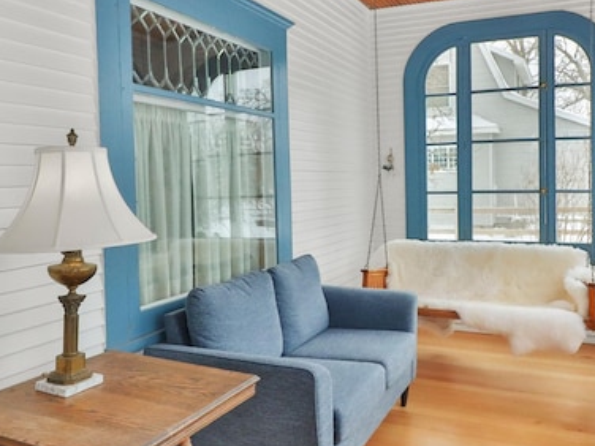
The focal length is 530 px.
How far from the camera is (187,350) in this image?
2.33 meters

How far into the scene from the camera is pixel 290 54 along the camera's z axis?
142 inches

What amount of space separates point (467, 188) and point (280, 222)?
6.35 feet

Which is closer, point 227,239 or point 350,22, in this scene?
point 227,239

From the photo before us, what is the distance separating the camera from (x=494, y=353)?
13.1 ft

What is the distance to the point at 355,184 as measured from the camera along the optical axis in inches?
181

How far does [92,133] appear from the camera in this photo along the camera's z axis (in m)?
2.28

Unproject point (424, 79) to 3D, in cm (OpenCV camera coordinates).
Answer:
(117, -131, 465)

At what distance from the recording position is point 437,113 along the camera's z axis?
15.2ft

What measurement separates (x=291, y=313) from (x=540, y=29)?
3.16 metres

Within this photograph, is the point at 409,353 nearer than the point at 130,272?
No

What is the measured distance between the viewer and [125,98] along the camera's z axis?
2386 mm

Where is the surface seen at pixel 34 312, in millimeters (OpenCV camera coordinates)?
(-934, 318, 2100)

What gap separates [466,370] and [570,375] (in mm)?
720

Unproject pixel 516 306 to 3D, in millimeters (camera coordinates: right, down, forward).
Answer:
(1505, 573, 3457)

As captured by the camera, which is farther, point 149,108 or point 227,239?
point 227,239

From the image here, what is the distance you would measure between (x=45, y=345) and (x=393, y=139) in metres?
3.48

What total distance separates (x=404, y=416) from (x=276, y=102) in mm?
2090

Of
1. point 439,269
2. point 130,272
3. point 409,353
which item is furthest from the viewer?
point 439,269

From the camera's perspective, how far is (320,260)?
404 cm

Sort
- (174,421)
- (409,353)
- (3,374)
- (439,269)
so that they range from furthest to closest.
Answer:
(439,269), (409,353), (3,374), (174,421)

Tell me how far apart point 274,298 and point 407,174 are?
2316 millimetres

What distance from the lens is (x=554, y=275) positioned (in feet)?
11.8
